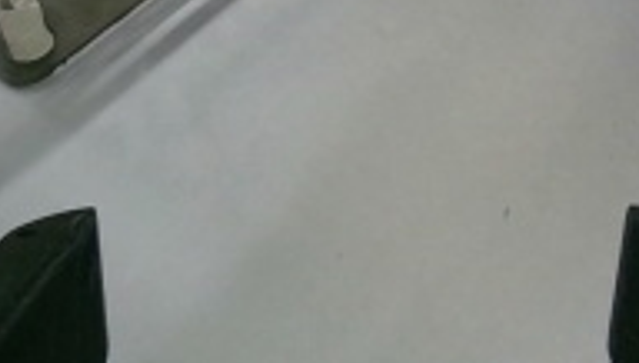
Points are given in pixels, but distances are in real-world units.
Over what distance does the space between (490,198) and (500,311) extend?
1.55 inches

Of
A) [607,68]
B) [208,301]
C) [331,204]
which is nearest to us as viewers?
[208,301]

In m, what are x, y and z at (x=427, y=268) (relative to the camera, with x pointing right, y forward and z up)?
(0.033, 0.224, -0.027)

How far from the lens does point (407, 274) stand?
22.3 cm

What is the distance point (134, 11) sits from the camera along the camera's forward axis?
0.864ft

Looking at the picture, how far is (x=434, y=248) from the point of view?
0.228 metres

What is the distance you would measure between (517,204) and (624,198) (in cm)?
3.8

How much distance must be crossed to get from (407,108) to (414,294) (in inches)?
2.73

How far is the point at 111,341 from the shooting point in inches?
7.99

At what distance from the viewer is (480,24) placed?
0.910ft

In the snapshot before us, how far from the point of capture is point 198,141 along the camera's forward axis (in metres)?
0.239

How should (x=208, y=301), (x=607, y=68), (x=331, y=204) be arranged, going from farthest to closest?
(x=607, y=68), (x=331, y=204), (x=208, y=301)

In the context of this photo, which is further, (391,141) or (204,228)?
(391,141)

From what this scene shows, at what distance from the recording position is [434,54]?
0.268 m

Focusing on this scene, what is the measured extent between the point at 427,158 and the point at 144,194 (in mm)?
94

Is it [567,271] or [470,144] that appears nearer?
[567,271]

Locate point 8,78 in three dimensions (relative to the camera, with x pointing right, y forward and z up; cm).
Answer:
(-10.3, 23.7, 3.4)

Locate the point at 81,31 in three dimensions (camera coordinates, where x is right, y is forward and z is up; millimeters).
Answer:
(-81, 244, 51)

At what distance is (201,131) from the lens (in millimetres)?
241

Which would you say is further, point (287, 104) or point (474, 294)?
point (287, 104)

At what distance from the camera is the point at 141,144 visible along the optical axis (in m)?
0.237

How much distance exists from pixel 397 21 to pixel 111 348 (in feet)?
0.513
